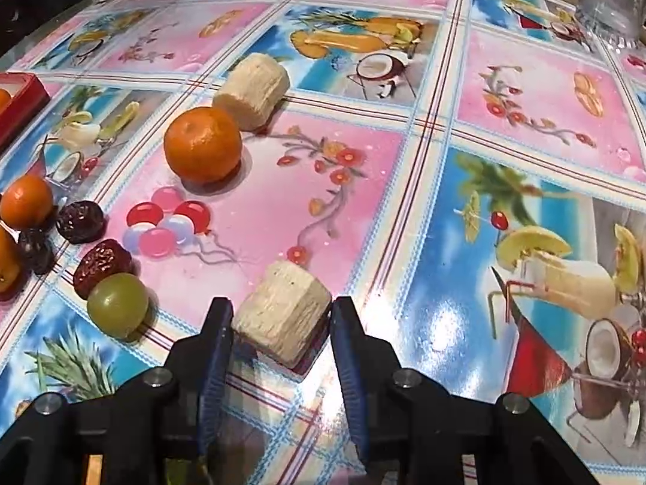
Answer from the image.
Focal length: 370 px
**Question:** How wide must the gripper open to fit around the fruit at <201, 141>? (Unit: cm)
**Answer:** around 3.6 centimetres

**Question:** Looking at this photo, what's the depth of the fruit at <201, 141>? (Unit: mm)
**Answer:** around 155 millimetres

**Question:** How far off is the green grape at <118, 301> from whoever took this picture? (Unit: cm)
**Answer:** around 12.4 centimetres

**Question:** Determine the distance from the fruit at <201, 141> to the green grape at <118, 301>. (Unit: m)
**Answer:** around 0.075 metres

